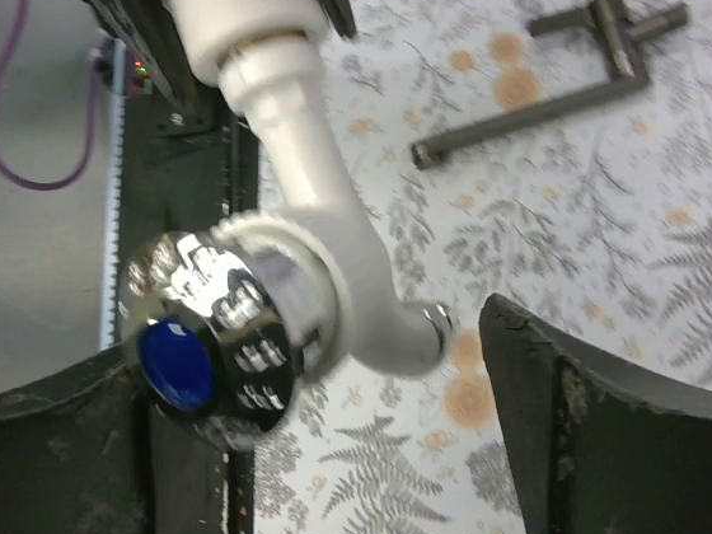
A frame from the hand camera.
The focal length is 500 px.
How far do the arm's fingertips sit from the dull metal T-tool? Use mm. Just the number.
371
